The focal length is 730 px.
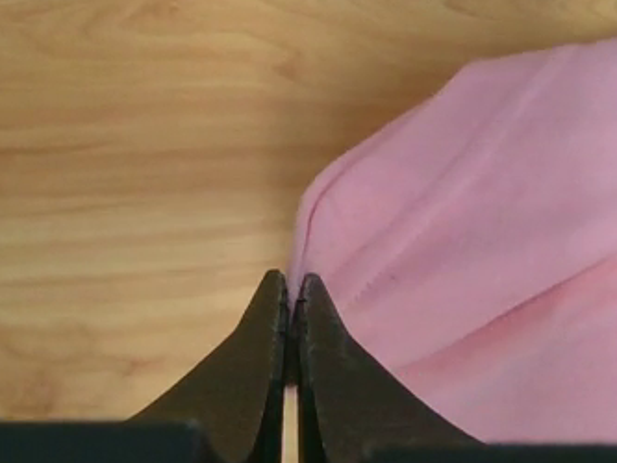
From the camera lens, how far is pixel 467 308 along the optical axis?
0.23 meters

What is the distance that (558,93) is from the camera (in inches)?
8.48

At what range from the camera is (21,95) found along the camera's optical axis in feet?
0.81

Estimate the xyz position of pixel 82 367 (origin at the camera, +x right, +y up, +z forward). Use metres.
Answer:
(-0.077, -0.046, 0.246)

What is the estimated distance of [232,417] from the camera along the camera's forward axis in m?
0.08

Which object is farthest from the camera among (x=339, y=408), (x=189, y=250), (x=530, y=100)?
(x=189, y=250)

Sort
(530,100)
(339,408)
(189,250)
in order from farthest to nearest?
(189,250) → (530,100) → (339,408)

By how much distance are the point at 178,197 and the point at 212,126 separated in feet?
0.09

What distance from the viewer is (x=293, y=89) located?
240mm

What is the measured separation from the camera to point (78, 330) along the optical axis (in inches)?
9.67

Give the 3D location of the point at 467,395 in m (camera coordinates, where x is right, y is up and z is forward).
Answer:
(0.050, -0.051, 0.230)

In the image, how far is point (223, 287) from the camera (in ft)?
0.79

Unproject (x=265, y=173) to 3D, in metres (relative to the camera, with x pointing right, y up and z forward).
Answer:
(-0.014, 0.020, 0.241)

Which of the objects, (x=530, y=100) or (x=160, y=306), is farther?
(x=160, y=306)

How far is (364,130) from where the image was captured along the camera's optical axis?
0.24 meters

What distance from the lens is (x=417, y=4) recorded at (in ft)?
0.78

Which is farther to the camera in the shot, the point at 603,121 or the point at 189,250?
the point at 189,250

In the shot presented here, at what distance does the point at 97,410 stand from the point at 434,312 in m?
0.12

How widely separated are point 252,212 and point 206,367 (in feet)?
0.47

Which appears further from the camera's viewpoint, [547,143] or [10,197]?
[10,197]

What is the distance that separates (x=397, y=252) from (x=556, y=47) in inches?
3.14

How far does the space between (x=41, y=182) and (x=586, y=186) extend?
0.584 ft

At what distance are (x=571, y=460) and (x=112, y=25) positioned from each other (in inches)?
9.45
